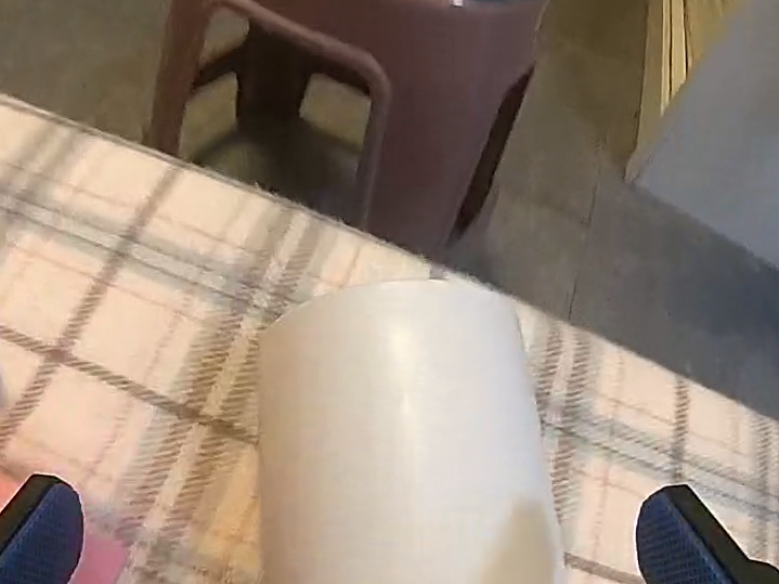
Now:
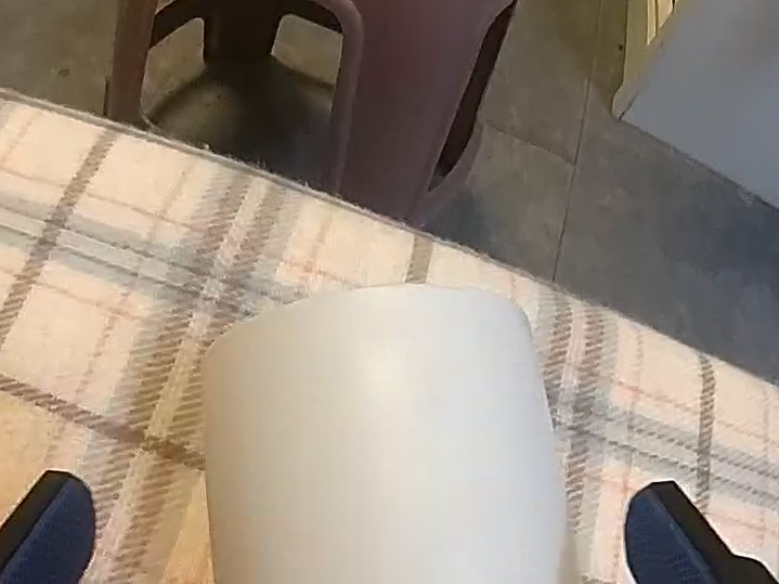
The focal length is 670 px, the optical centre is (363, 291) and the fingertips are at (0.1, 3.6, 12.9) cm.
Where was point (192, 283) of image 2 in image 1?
[244, 293]
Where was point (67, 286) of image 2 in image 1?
[138, 290]
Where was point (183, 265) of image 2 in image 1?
[237, 279]
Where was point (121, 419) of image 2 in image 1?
[181, 399]
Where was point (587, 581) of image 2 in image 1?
[570, 557]
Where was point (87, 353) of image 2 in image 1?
[153, 345]
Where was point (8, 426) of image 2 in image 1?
[83, 399]
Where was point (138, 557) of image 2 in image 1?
[189, 511]
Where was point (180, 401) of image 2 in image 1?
[231, 387]
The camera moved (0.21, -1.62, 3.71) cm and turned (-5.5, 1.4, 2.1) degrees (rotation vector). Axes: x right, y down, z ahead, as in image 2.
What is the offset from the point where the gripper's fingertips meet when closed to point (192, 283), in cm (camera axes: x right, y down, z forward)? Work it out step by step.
Same point in image 1: (244, 293)
Lens distortion: small
Without the rotation = (244, 293) rotated by (5.5, -1.4, -2.1) degrees = (225, 233)
Disparity in y = 233 - 283 = -50 px
Pixels from centre = 233 - 291 = -58 px
Depth = (focal length × move down - pixels from centre × move ahead) / disparity = (670 × (-1.62) - (-58) × 3.71) / (-50) = (-1085.4 - (-215.18)) / (-50) = -870.22 / (-50) = 17.4 cm
Right of the camera = (x - centre x) × depth / focal length = (192 - 363) × 17.4 / 670 = -4.4 cm
Down from the camera = (y - centre y) × depth / focal length = (283 - 291) × 17.4 / 670 = -0.2 cm
Offset = (right, down, depth) - fingertips = (-4.4, -0.2, 17.4) - (0.1, 3.6, 12.9) = (-4.5, -3.8, 4.5) cm
Between the fingers? no
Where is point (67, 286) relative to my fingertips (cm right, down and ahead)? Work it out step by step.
Same point in image 1: (138, 290)
Lens distortion: large, but it has little effect on this depth
Without the rotation = (138, 290) rotated by (5.5, -1.4, -2.1) degrees = (118, 234)
Disparity in y = 234 - 286 = -52 px
Pixels from centre = 234 - 291 = -57 px
Depth = (focal length × move down - pixels from centre × move ahead) / disparity = (670 × (-1.62) - (-57) × 3.71) / (-52) = (-1085.4 - (-211.47)) / (-52) = -873.93 / (-52) = 16.8 cm
Right of the camera ≈ -8.0 cm
Down from the camera ≈ -0.1 cm
Offset = (right, down, depth) - fingertips = (-8.0, -0.1, 16.8) - (0.1, 3.6, 12.9) = (-8.1, -3.7, 3.9) cm
Between the fingers? no
